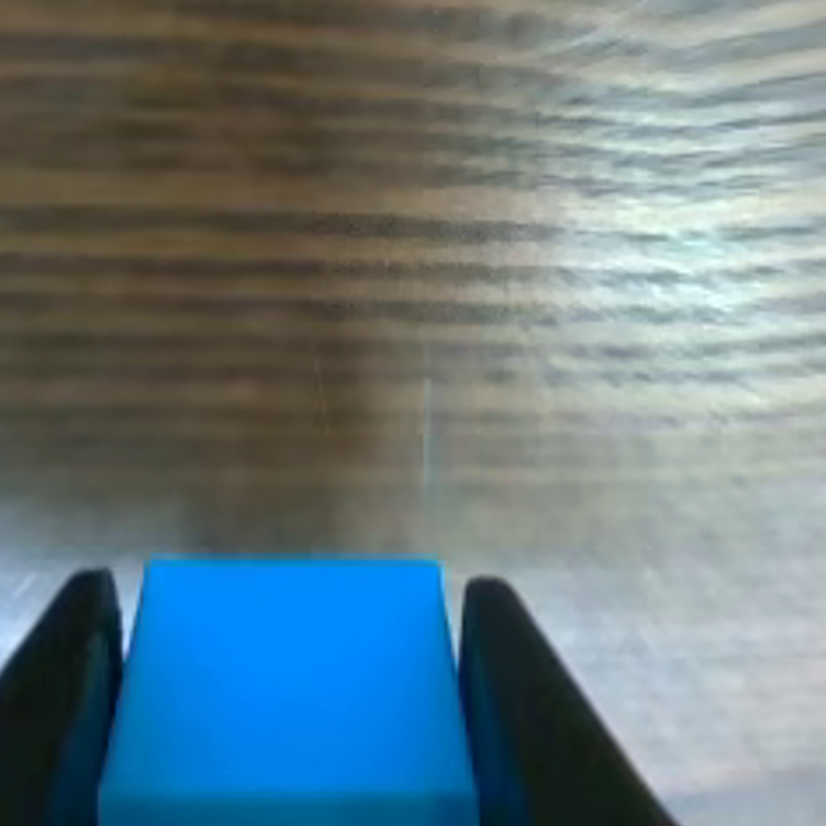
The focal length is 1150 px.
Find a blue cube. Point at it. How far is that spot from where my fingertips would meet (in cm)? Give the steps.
Where the fingertips would meet: pixel (317, 632), depth ≈ 9.8 cm
Blue cube: pixel (292, 775), depth ≈ 7.2 cm
Ahead = object depth − fingertip depth = 7.2 − 9.8 = -2.6 cm
Right of the fingertips ≈ -0.2 cm
Down from the fingertips ≈ 0.2 cm
Straight-line distance = √(ahead² + right² + down²) = √((-2.6)² + (-0.2)² + 0.2²) = 2.6 cm
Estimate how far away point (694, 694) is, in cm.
12.9
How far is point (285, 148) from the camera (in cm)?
10.2
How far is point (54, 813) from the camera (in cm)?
6.4
